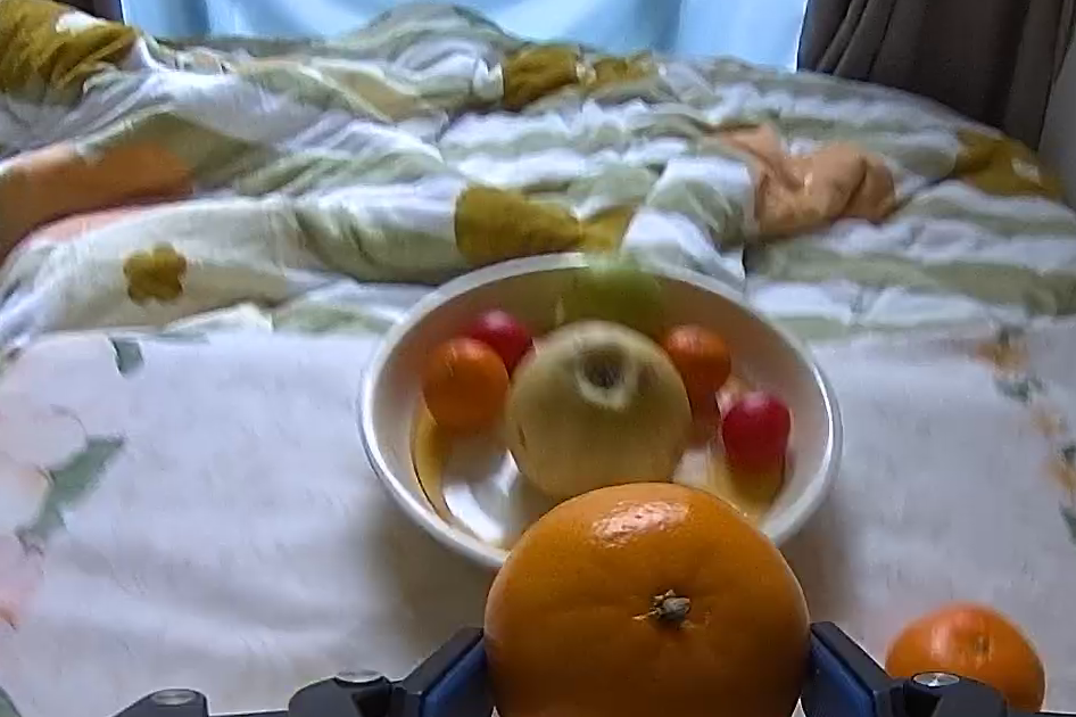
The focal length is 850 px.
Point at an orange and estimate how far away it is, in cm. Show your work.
Position in the image: (645, 624)
Opposite edges: (489, 666), (807, 623)
Size in pixels = sqrt((807 - 489)^2 + (666 - 623)^2) = 321 px
Real size: about 4.9 cm
Distance = focal length * real size / size in pixels = 850 * 4.9 / 321 = 13.0 cm
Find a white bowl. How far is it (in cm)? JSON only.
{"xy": [524, 285], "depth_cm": 39.9}
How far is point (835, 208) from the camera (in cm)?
90.6
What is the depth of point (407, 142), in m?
0.850
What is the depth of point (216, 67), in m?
0.877
